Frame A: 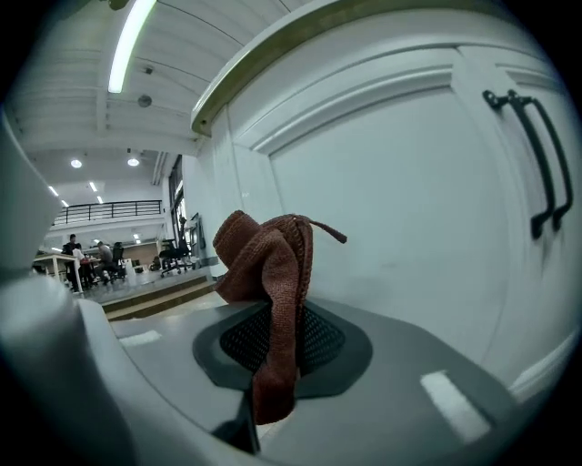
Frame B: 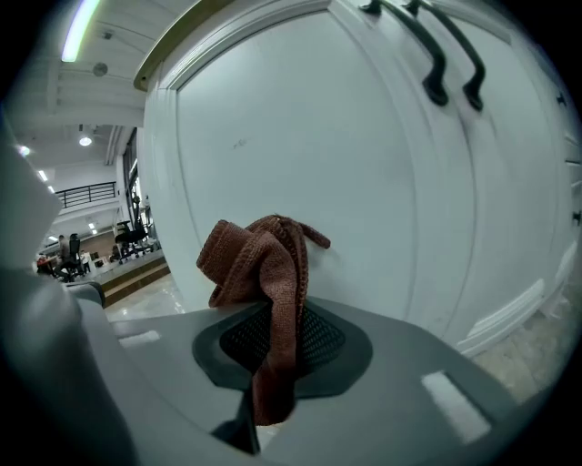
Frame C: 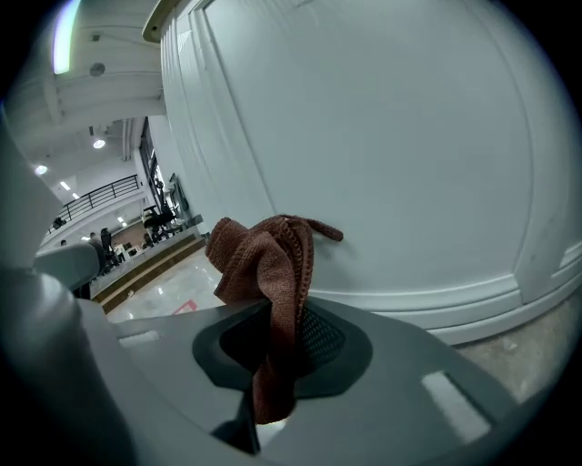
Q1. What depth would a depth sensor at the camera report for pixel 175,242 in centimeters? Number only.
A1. 166.5

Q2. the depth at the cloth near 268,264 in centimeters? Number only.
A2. 8.5

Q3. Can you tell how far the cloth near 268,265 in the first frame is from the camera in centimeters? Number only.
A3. 8.4

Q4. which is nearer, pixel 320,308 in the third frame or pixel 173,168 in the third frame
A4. pixel 320,308 in the third frame

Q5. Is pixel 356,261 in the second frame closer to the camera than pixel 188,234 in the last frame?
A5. Yes.

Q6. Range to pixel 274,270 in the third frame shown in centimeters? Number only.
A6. 8.4

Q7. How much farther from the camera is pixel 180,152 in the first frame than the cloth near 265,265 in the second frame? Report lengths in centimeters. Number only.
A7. 206.9

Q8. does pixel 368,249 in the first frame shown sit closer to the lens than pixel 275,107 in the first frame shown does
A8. Yes.

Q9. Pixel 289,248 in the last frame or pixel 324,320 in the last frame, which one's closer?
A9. pixel 324,320 in the last frame

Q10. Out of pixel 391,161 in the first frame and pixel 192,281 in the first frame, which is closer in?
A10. pixel 391,161 in the first frame

